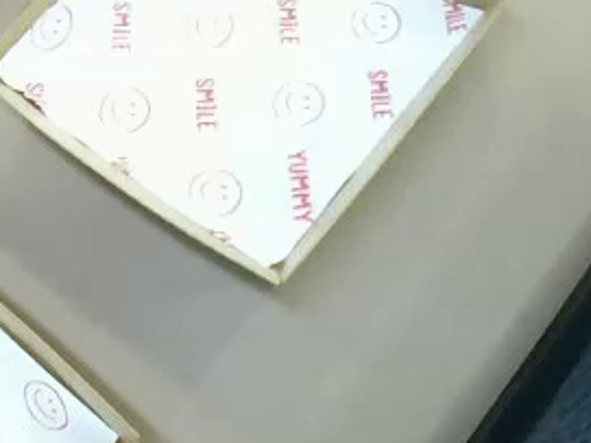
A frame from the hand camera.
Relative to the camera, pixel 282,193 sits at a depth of 269mm.
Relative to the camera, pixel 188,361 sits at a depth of 252mm.
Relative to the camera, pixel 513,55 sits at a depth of 287mm.
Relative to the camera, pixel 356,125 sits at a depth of 277mm.
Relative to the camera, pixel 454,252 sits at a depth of 262mm.
